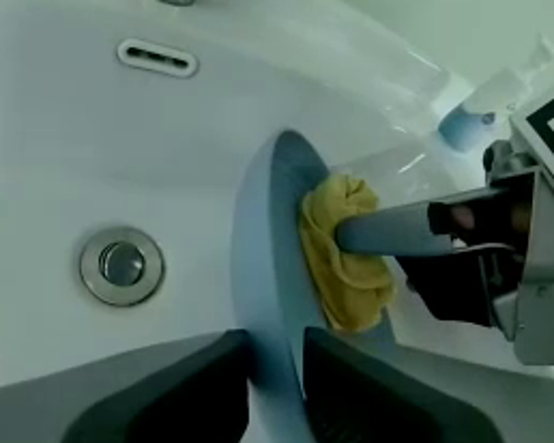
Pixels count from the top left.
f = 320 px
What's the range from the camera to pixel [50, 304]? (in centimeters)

Approximately 19.4 cm

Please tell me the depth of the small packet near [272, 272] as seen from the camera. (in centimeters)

I can't spot any small packet.

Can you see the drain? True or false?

True

